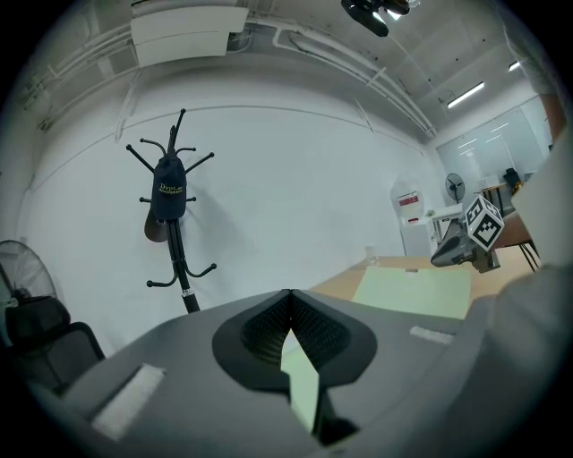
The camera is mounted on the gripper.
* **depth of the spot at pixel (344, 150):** 41.3 inches.
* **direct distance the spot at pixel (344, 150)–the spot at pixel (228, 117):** 37.8 inches.
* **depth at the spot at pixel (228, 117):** 29.3 inches.
